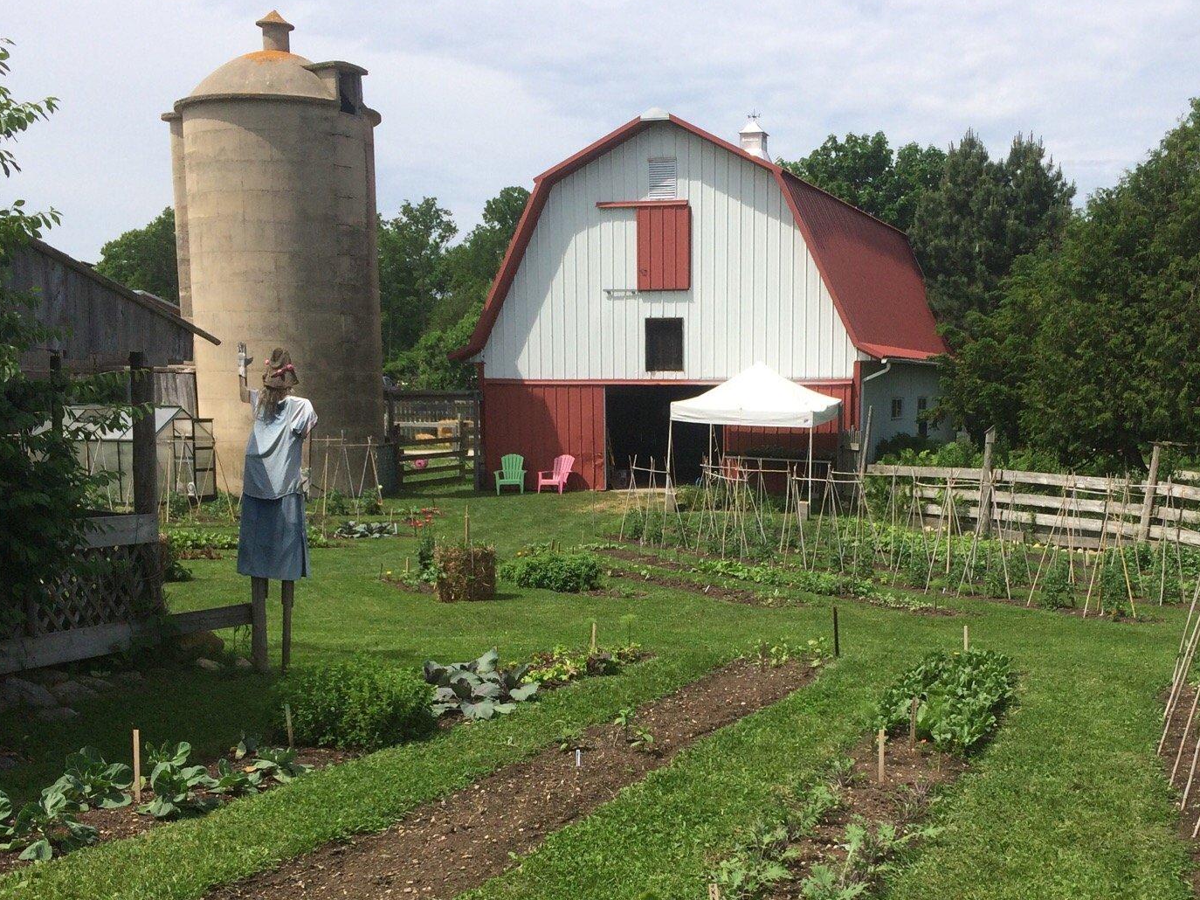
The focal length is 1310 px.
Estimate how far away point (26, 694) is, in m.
9.305
